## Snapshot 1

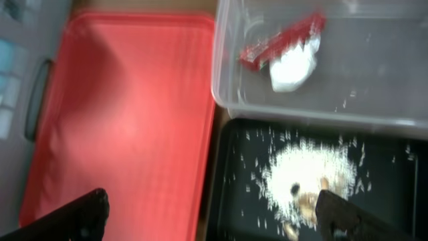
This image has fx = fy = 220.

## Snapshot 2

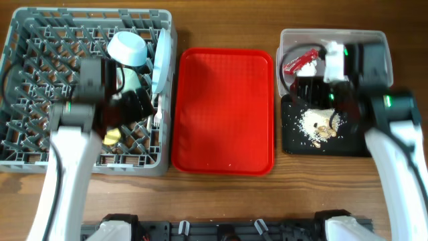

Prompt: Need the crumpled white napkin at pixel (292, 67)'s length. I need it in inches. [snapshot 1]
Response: Maybe 3.0 inches.

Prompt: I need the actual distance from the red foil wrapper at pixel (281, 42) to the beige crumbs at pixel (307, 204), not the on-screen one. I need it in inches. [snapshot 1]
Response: Best guess: 8.9 inches.

